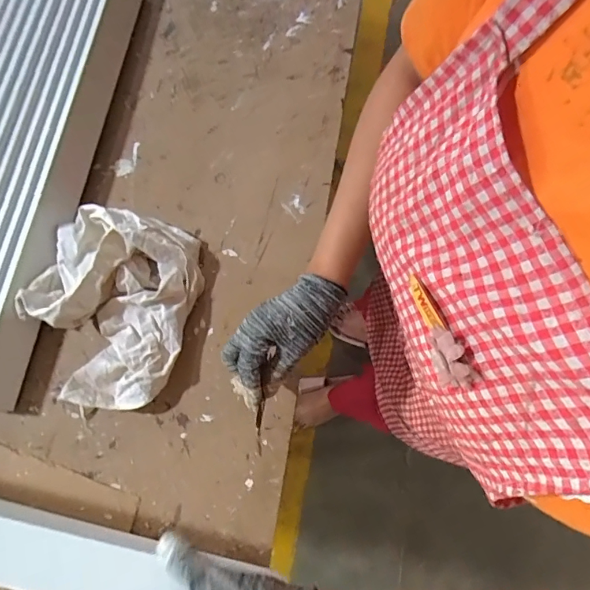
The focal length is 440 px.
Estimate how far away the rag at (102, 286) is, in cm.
52.3
